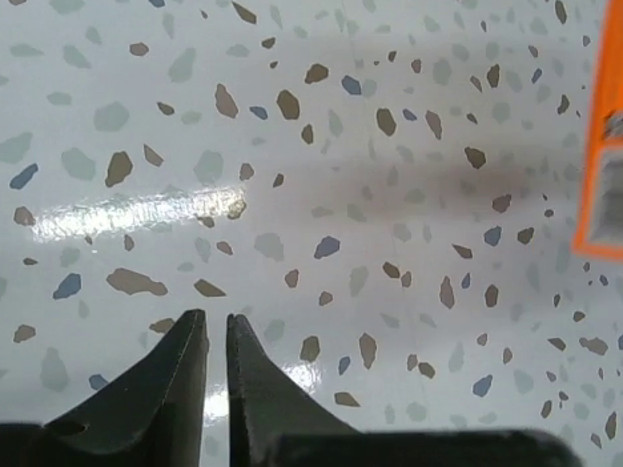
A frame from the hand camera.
The fingertips would draw level with the boxy orange sponge pack after a forward move of 0.04 m.
Relative to the end effector, the boxy orange sponge pack falls on the right.
